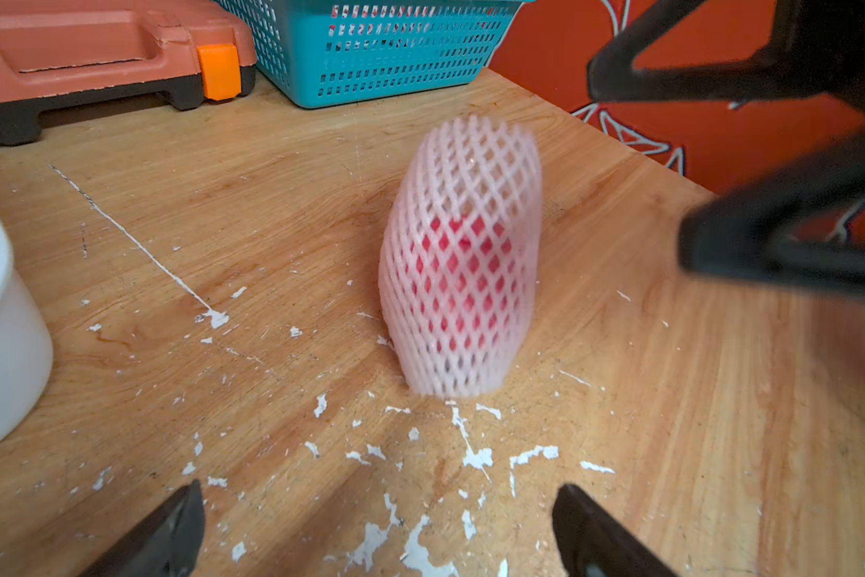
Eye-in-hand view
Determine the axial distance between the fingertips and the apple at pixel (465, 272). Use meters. Approx. 0.080 m.
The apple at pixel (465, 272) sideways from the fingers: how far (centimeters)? About 3.7 cm right, I think.
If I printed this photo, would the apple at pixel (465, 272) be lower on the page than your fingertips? No.
